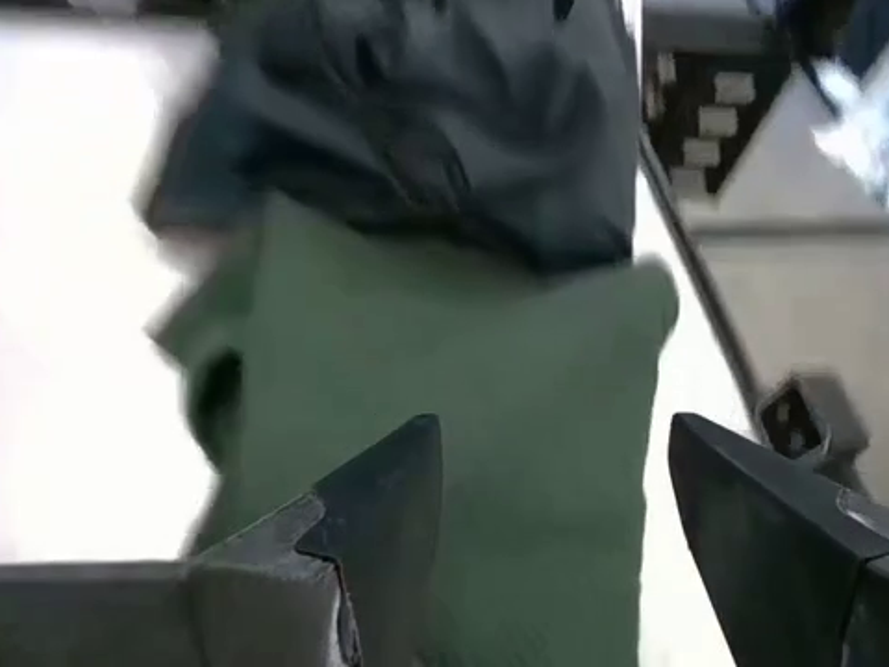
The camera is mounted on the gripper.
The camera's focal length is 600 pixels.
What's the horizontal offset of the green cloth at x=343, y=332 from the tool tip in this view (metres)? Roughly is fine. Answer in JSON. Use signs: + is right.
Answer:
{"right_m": -0.10}
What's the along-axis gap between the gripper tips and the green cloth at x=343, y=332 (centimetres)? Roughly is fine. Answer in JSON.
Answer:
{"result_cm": 22}
